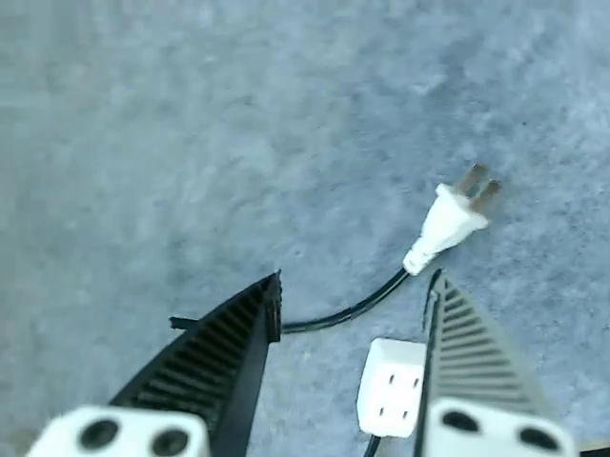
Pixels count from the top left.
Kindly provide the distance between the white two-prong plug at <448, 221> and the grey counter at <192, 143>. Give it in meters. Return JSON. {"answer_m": 0.106}
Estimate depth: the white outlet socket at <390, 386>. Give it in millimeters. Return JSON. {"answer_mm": 204}
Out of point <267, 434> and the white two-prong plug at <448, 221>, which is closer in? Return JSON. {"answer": "white two-prong plug at <448, 221>"}
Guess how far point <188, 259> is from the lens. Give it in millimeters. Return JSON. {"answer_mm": 196}
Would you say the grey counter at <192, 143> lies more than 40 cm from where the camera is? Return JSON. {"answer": false}
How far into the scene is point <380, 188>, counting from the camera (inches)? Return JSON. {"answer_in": 7.0}
